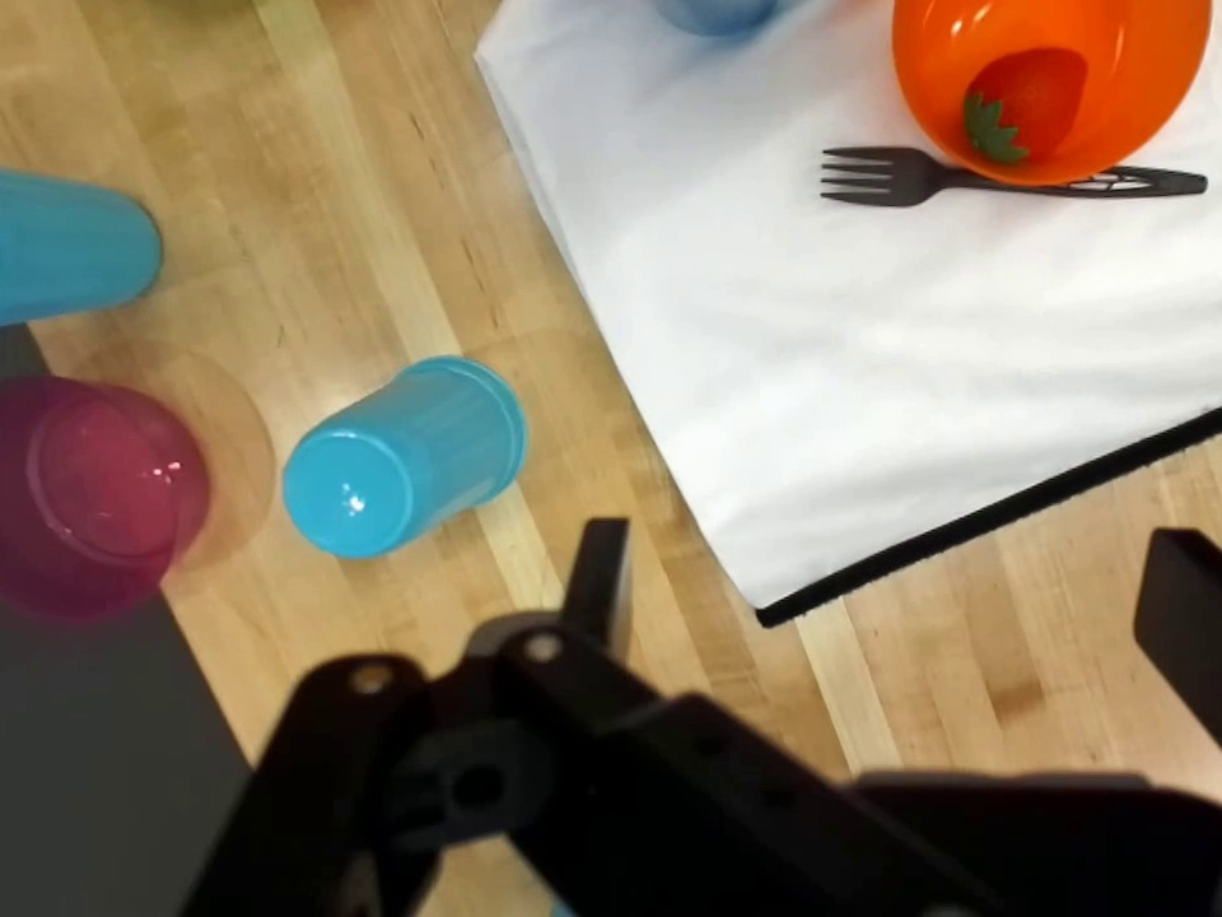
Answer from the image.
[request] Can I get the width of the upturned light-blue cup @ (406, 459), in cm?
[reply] The upturned light-blue cup @ (406, 459) has a width of 6 cm.
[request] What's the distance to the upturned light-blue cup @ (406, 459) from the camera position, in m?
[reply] In this image, the depth of the upturned light-blue cup @ (406, 459) is roughly 0.35 m.
